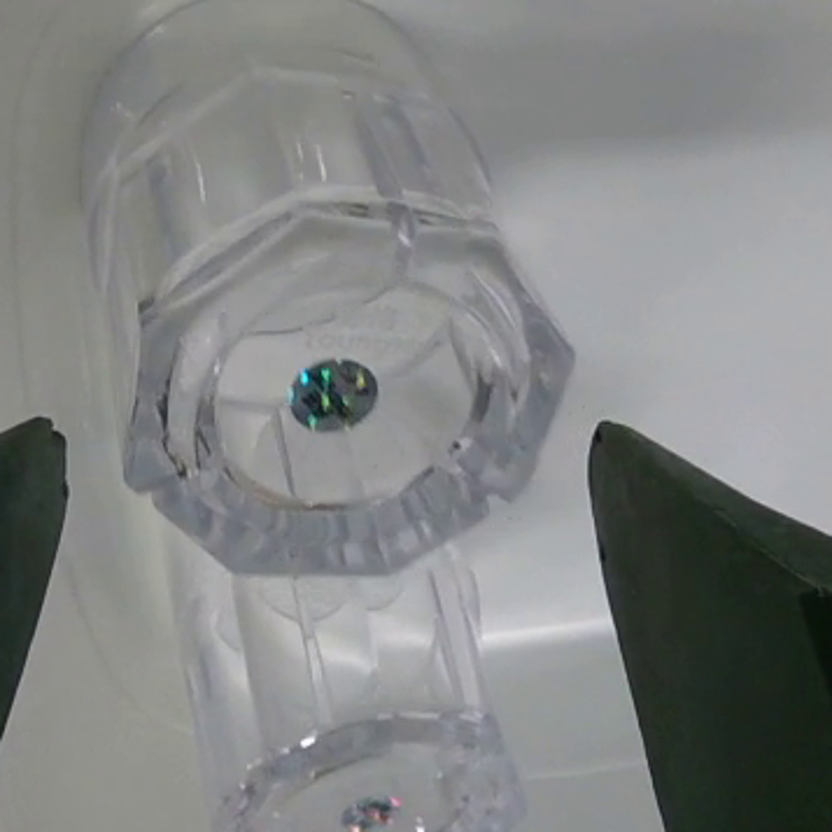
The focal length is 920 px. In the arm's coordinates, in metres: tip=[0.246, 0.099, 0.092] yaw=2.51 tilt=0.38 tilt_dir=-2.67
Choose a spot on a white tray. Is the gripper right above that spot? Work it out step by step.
White tray: at (756, 50)
Spot straight below the gripper: (326, 440)
Gap right in the image ≈ 0.111 m
Gap up in the image ≈ 0.038 m
Image right, in the arm's axes = (cos(yaw), sin(yaw)) = (cos(2.51), sin(2.51)) = (-0.807, 0.590)
Image up, in the arm's axes = (-sin(yaw), cos(yaw)) = (-0.590, -0.807)
Move = gap right × image right + gap up × image up = 0.111 × (-0.807, 0.590) + 0.038 × (-0.590, -0.807) = (-0.112, 0.035) m
Goal = tip + move = (0.246, 0.099) + (-0.112, 0.035) = (0.134, 0.134) m
Distance to move = √((-0.112)² + 0.035²) = 0.117 m
Lined up (within 0.02 m)? 0.117 ≥ 0.02, so no
